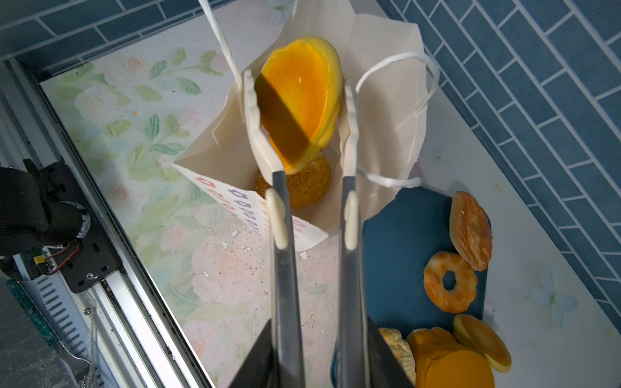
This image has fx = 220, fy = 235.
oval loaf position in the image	column 471, row 231
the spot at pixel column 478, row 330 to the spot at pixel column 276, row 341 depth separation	317 mm.
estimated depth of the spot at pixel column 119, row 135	400 mm.
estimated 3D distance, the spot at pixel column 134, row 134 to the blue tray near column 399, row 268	552 mm.
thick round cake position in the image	column 299, row 97
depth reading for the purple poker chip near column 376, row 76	Purple poker chip not found.
